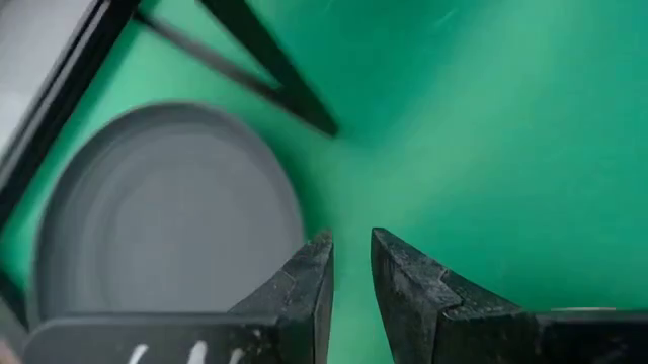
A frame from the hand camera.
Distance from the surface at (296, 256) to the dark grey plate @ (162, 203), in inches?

7.9

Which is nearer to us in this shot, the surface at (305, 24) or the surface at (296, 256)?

surface at (296, 256)

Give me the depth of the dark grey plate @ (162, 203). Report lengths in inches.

9.6

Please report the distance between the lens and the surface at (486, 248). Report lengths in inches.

7.0

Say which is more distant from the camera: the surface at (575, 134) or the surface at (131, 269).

surface at (131, 269)

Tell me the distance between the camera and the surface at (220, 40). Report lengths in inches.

9.5

